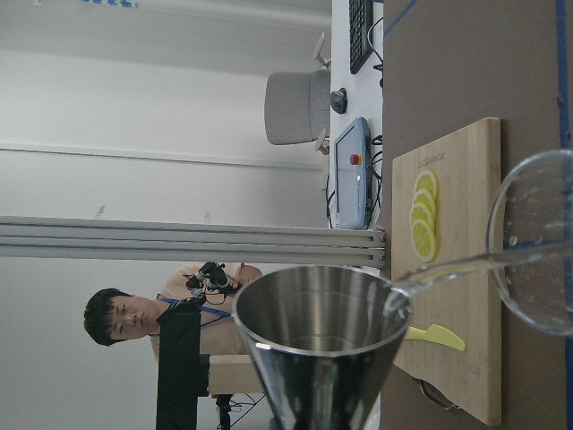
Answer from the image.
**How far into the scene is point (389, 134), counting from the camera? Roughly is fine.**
29 in

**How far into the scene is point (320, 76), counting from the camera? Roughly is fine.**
92 in

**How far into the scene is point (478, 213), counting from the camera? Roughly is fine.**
18 in

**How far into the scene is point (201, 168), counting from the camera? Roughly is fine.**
105 in

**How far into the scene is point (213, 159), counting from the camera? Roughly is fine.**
105 in

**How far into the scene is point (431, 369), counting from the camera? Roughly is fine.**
21 in

